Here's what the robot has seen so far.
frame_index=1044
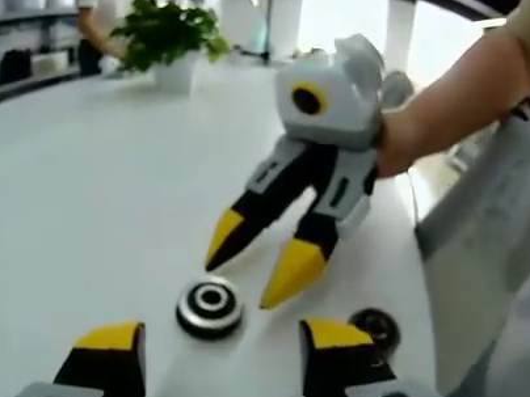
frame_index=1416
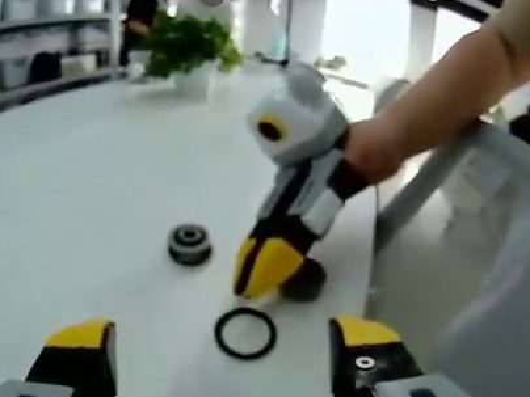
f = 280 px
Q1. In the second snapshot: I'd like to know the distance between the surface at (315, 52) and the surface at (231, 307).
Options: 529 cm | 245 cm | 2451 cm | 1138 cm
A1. 529 cm

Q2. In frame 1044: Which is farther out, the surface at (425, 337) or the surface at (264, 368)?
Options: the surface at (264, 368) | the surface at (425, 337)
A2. the surface at (425, 337)

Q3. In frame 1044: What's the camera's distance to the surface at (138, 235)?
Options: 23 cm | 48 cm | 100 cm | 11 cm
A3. 23 cm

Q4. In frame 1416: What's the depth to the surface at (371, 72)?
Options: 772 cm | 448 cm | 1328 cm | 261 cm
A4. 448 cm

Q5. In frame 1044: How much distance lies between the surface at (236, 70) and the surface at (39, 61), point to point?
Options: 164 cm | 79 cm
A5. 164 cm

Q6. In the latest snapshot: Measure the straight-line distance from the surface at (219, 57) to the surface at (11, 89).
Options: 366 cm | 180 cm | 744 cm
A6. 180 cm

